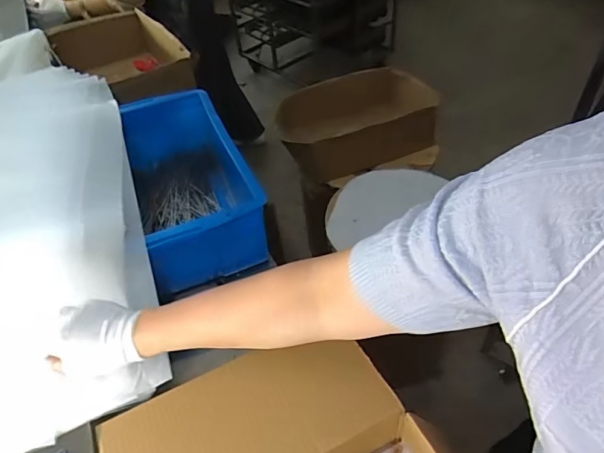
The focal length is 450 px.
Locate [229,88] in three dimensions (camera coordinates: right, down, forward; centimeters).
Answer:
(-33.0, -62.6, 204.4)

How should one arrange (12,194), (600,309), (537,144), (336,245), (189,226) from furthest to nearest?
(336,245)
(189,226)
(12,194)
(537,144)
(600,309)

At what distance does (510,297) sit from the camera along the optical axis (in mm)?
251

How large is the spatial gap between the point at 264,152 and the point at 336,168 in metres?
1.012

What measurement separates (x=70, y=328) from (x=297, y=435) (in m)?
0.266

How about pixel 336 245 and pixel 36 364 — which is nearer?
pixel 36 364

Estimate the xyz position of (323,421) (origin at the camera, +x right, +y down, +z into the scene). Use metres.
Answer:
(0.022, 0.201, 0.463)

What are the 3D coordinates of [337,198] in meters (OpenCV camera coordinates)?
(0.091, -0.071, 1.142)

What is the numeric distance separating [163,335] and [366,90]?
1.221 metres

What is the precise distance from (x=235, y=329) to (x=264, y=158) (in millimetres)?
1899

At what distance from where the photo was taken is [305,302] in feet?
1.342

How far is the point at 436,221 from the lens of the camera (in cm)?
30.0

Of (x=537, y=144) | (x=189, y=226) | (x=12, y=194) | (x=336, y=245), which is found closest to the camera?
(x=537, y=144)

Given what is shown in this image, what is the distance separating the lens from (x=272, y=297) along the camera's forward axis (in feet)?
1.383

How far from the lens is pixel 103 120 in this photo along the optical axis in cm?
60.6

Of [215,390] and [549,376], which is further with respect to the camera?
[215,390]

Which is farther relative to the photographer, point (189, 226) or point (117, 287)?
point (189, 226)

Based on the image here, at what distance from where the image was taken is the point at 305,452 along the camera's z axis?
0.440m

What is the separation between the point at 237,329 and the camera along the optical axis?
1.455ft

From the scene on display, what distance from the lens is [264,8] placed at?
257.6 centimetres

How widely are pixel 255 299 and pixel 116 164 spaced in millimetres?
308

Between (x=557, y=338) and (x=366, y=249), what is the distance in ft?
0.513

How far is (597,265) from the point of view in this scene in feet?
0.711
